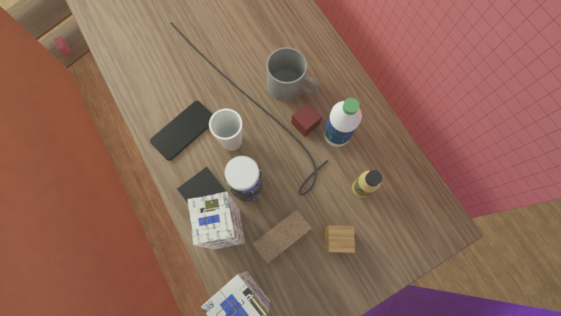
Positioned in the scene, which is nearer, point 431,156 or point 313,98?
point 313,98

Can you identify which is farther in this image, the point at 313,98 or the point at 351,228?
the point at 313,98

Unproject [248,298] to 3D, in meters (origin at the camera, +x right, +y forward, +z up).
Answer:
(-0.047, 0.520, -0.210)

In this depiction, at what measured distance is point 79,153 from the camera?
51.53 inches

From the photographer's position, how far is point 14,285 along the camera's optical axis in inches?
25.60

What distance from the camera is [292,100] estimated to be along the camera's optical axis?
817 mm

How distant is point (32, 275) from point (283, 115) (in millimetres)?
626

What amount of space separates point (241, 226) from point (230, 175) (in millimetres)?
143

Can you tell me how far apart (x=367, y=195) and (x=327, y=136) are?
153 mm

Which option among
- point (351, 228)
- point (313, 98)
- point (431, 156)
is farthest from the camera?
point (431, 156)

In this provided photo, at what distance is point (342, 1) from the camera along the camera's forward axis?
1098 millimetres

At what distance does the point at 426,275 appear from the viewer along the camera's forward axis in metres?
1.527

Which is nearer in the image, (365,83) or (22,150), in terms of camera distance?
(365,83)

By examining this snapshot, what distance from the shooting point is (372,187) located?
0.683 m

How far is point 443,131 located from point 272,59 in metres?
0.528

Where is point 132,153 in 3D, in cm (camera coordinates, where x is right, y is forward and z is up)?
(-70.8, 166.1, 2.2)

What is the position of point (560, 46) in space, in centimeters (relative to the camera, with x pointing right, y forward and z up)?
(46.1, 57.2, 18.4)

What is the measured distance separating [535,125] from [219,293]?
0.675 metres

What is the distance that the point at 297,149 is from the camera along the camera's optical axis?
2.587 ft

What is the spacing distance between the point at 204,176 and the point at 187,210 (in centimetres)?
8.0

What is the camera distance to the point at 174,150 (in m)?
0.774

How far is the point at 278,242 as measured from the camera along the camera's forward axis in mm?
699

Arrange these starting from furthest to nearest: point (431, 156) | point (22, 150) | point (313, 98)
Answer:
1. point (431, 156)
2. point (22, 150)
3. point (313, 98)
